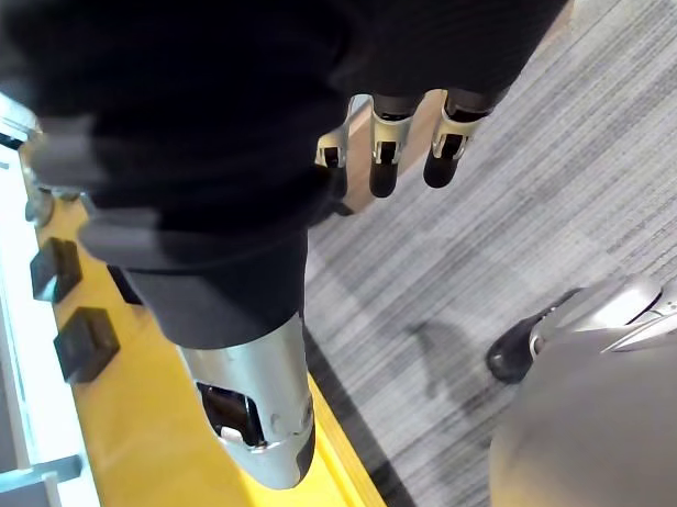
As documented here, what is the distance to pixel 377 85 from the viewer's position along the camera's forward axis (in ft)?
0.22

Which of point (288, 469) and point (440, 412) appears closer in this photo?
point (288, 469)

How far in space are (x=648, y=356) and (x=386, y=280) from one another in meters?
0.49

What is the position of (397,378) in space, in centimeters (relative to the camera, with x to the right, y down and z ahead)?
(11.1, 23.6, 62.3)

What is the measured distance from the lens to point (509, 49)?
65 millimetres

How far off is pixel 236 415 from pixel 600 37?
834 mm

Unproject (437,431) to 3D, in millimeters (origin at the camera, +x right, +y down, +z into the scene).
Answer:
(174, 312, 573)

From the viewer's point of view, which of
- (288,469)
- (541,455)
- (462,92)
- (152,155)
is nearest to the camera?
(152,155)

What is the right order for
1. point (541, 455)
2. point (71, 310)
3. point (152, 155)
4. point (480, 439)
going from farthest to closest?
1. point (71, 310)
2. point (480, 439)
3. point (541, 455)
4. point (152, 155)

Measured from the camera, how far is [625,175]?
542 mm

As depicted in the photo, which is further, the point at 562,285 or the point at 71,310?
the point at 71,310

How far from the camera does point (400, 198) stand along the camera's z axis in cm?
70.3

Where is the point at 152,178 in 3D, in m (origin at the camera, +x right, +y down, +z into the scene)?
(-0.022, -0.009, 0.040)

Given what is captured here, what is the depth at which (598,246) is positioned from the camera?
0.54 meters

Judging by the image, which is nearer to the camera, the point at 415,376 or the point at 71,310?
the point at 415,376

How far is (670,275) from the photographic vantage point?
0.49 m

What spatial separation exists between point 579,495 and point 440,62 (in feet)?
0.54

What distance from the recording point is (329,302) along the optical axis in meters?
0.72

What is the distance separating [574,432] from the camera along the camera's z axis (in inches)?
6.38

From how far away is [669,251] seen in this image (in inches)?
19.55

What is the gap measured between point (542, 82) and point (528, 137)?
108mm
